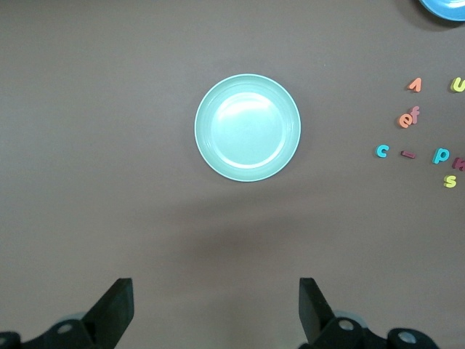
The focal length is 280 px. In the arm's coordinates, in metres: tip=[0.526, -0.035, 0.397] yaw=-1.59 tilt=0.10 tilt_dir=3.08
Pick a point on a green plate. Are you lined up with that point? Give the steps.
Green plate: at (248, 119)
Spot straight below the gripper: (230, 173)
Gap right in the picture: about 0.036 m
Gap up in the picture: about 0.101 m
Picture right, in the arm's axes = (cos(yaw), sin(yaw)) = (cos(-1.59), sin(-1.59)) = (-0.019, -1.000)
Picture up, in the arm's axes = (-sin(yaw), cos(yaw)) = (1.000, -0.019)
Move = gap right * picture right + gap up * picture up = 0.036 * (-0.019, -1.000) + 0.101 * (1.000, -0.019) = (0.100, -0.038) m
New position = tip + move = (0.526, -0.035) + (0.100, -0.038) = (0.626, -0.073) m
Length of the move = sqrt(0.100^2 + (-0.038)^2) = 0.107 m
Lined up (within 0.02 m)? 0.107 >= 0.02, so no
